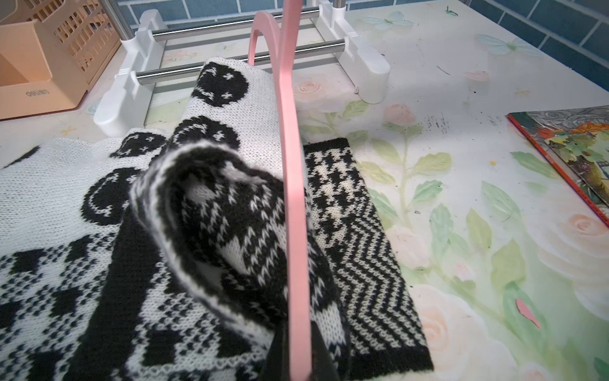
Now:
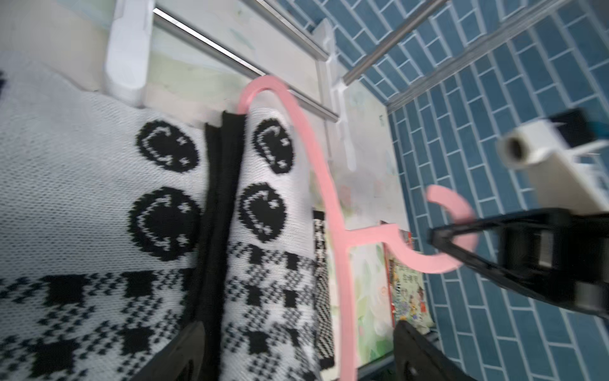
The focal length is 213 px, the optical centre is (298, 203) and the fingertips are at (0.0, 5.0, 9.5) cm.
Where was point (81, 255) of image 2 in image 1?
[45, 235]
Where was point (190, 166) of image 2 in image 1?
[148, 150]
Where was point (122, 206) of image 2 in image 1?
[83, 194]
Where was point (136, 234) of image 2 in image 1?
[85, 210]
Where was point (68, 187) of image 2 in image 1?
[51, 192]
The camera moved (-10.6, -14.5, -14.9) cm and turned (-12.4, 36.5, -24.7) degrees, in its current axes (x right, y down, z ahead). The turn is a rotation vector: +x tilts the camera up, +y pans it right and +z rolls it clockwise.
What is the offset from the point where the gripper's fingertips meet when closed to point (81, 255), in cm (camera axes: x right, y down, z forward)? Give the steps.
In image 1: (45, 235)
Lens distortion: small
With the camera's turn undone = (45, 235) rotated by (12.4, -36.5, 24.7) degrees = (-4538, -1706)
Parallax in x = -4538 - 81 = -4619 px
Pixels from centre = -4538 - 298 = -4836 px
Depth = (focal length × move right - pixels from centre × move ahead) / parallax = (213 × (-10.6) - (-4836) × (-14.9)) / (-4619) = (-2257.8 - 72056.4) / (-4619) = -74314.2 / (-4619) = 16.1 cm
Right of the camera ≈ -16.5 cm
Down from the camera ≈ 3.6 cm
From the fingertips = (right, down, depth) - fingertips = (-16.5, 3.6, 16.1) - (0.0, 5.0, 9.5) = (-16.5, -1.4, 6.6) cm
Between the fingers? no
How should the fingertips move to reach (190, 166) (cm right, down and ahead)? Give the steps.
In image 1: (148, 150)
Lens distortion: small
With the camera's turn undone = (148, 150) rotated by (12.4, -36.5, 24.7) degrees = (-286, -286)
Parallax in x = -286 - 190 = -476 px
Pixels from centre = -286 - 298 = -584 px
Depth = (focal length × move right - pixels from centre × move ahead) / parallax = (213 × (-10.6) - (-584) × (-14.9)) / (-476) = (-2257.8 - 8701.6) / (-476) = -10959.4 / (-476) = 23.0 cm
Right of the camera ≈ -11.6 cm
Down from the camera ≈ -3.8 cm
From the fingertips = (right, down, depth) - fingertips = (-11.6, -3.8, 23.0) - (0.0, 5.0, 9.5) = (-11.6, -8.8, 13.5) cm
Between the fingers? no
